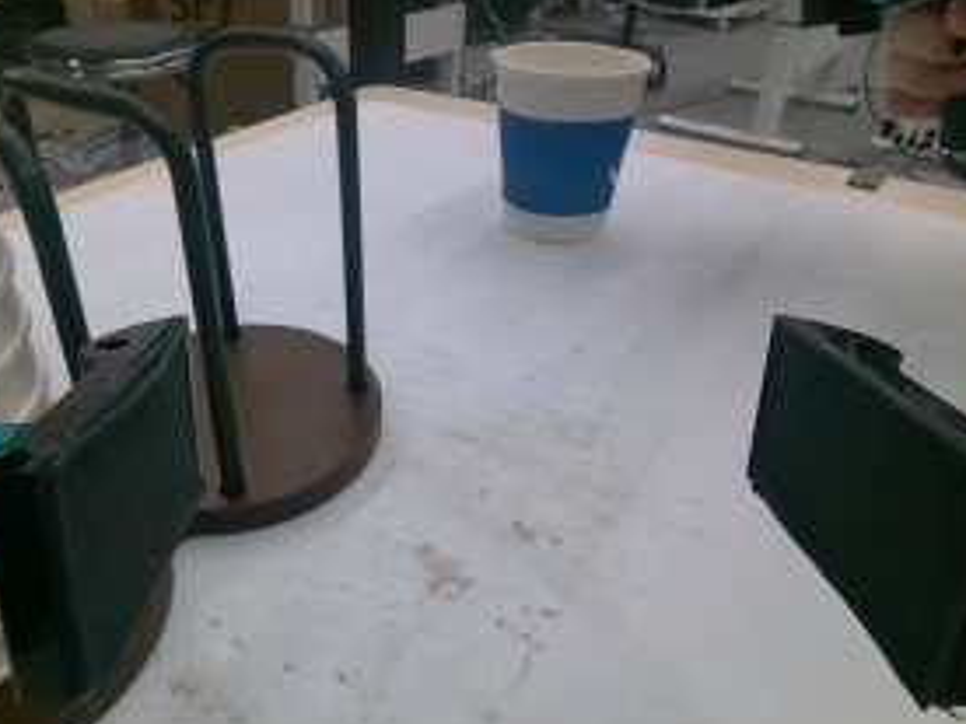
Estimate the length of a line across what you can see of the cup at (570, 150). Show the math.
Physical span ≈ 11.0 cm
Endpoints: (570, 43), (570, 243)
Span in pixels = 243 - 43 = 200 px
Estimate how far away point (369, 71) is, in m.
1.423
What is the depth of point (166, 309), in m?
0.352
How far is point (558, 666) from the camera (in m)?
0.197
